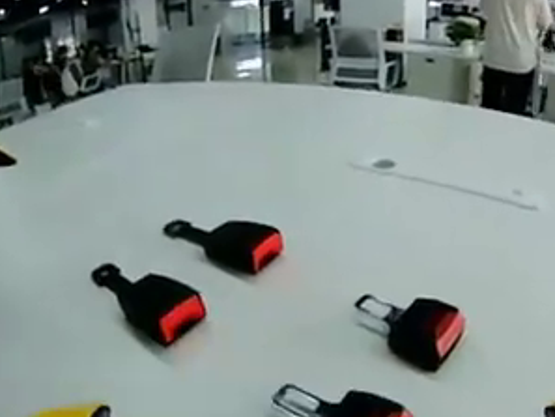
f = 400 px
> Which is at less depth: the surface at <182, 101> or the surface at <552, 221>?
That would be the surface at <552, 221>.
> At what distance from the camera does the surface at <346, 201> appear in millimeters?
It's 507 mm away.
> I'm trying to figure out if the surface at <449, 55> or the surface at <10, 101> is closer to the camera. Which?
That's the surface at <449, 55>.
> Can you tell if the surface at <339, 161> is closer to the camera than the surface at <90, 380>? (Y/N)
N
> Between the surface at <10, 101> and the surface at <339, 161>, what's the distance in millimeters?
About 5693 mm.
